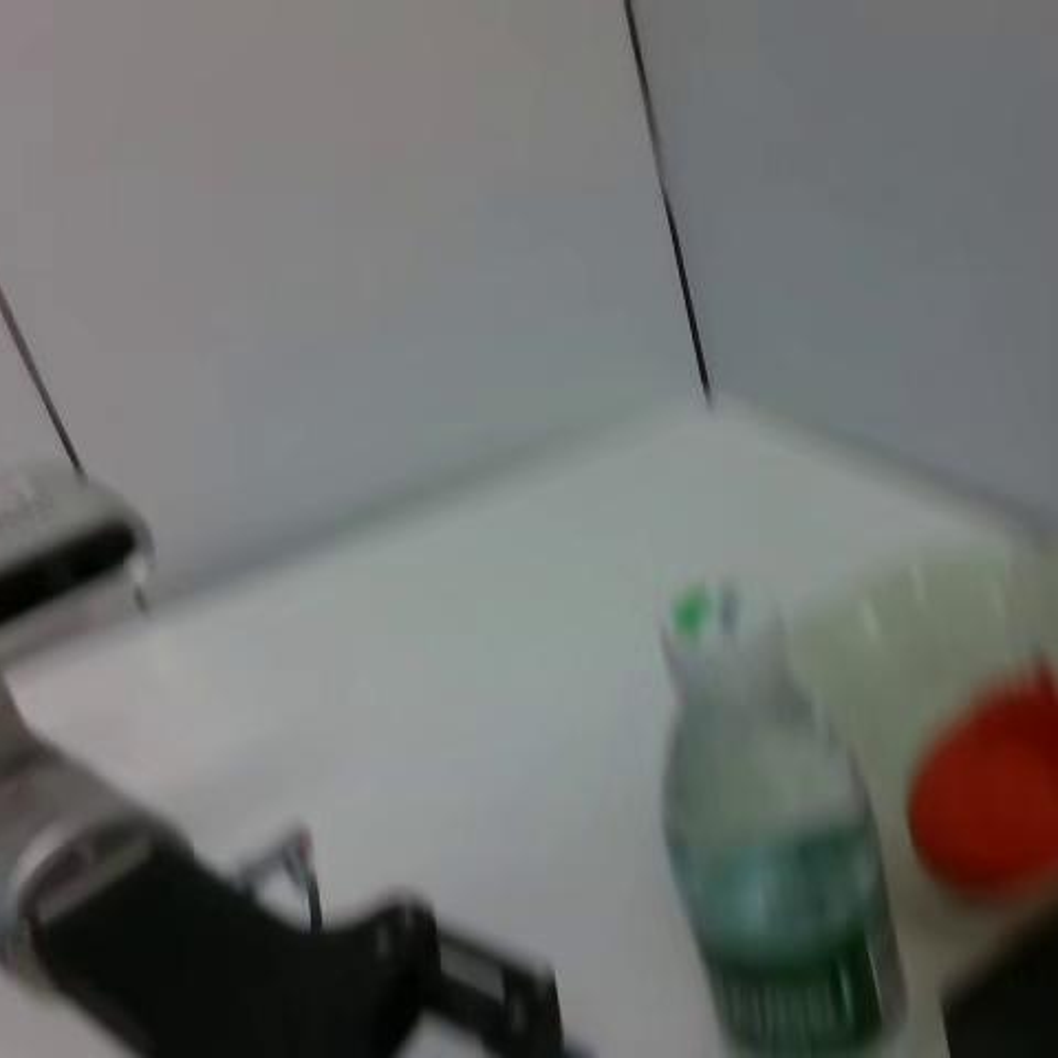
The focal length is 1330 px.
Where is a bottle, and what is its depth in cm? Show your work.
Pixel: (772, 884)
Opposite edges: (666, 844), (869, 803)
Apparent size = √((869 − 666)² + (844 − 803)²) = 207 px
Physical size ≈ 5.8 cm
Depth = focal length × physical size ÷ apparent size = 1330 × 5.8 ÷ 207 = 37.3 cm
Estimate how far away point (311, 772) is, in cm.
63.4
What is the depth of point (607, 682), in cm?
64.8
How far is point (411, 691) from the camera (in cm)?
68.0
